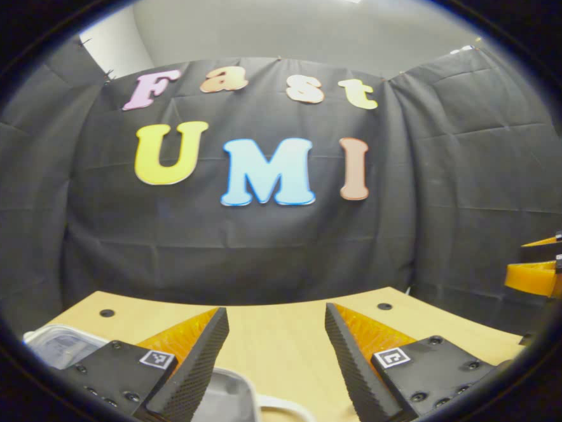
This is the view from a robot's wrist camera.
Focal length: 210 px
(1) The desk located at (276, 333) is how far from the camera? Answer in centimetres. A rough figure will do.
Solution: 44 centimetres, roughly.
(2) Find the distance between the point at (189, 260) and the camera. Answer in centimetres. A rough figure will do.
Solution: 81 centimetres, roughly.
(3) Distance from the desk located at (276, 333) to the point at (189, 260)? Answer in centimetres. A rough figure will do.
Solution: Around 56 centimetres, point to point.
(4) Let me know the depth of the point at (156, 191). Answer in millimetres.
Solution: 817 millimetres from the camera.
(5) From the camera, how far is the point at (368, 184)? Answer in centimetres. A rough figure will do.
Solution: Around 100 centimetres.
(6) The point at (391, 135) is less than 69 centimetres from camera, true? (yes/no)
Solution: no
